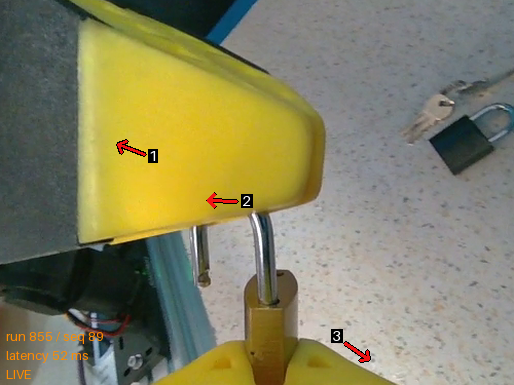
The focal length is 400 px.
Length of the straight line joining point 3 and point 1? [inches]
~9.1 inches
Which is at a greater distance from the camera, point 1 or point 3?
Point 3
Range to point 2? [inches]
~2.6 inches
